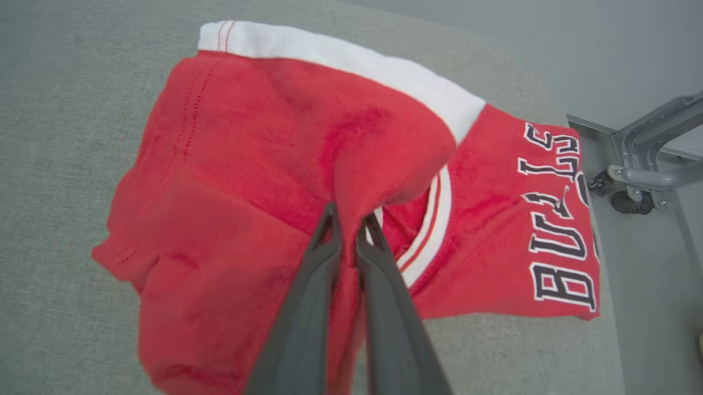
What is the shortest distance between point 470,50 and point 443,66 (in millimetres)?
51

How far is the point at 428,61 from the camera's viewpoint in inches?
9.84

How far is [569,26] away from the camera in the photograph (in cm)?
54.5

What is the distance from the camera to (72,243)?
0.142 metres

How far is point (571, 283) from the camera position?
203 millimetres

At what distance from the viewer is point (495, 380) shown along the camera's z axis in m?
0.170

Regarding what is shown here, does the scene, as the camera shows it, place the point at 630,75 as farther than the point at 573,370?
Yes

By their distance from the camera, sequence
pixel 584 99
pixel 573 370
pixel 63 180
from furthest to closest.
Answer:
pixel 584 99
pixel 573 370
pixel 63 180

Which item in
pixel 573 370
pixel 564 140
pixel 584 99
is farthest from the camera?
pixel 584 99

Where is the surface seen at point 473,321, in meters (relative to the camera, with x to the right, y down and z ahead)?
(0.084, 0.087, 0.181)

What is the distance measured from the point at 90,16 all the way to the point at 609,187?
1081 millimetres

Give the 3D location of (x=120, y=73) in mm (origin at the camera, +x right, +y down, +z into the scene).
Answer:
(-162, -85, 184)

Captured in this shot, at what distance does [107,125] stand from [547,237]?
12.99 inches

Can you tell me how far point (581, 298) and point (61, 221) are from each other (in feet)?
1.147

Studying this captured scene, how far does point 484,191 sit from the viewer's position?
220 millimetres

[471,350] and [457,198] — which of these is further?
[457,198]

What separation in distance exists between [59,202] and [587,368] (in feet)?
1.191

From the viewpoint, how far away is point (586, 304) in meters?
0.195

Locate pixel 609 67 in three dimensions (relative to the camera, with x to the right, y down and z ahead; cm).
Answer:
(62.9, -30.5, 61.8)

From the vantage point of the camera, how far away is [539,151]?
0.810 ft

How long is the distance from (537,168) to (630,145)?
871 mm

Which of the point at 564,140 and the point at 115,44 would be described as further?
the point at 564,140

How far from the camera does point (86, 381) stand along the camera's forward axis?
127 mm
